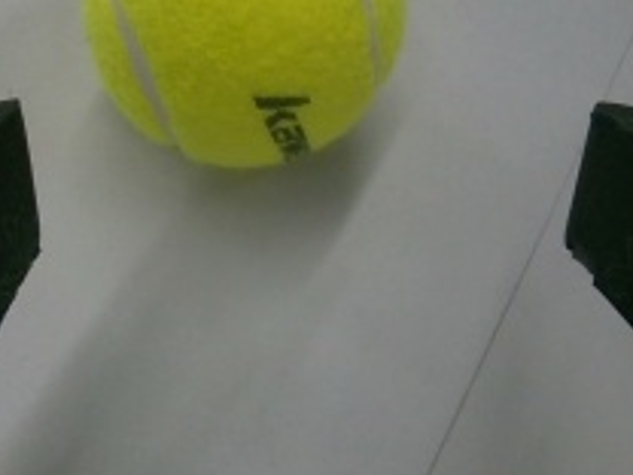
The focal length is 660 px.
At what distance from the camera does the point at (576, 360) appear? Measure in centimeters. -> 15.9 centimeters.
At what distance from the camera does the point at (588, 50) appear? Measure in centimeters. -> 20.3 centimeters.
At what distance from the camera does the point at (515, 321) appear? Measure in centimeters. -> 15.9 centimeters.
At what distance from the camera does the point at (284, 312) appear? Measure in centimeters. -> 14.7 centimeters.
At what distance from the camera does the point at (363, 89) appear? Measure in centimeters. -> 13.0 centimeters.
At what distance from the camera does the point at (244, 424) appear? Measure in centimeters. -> 13.5 centimeters.
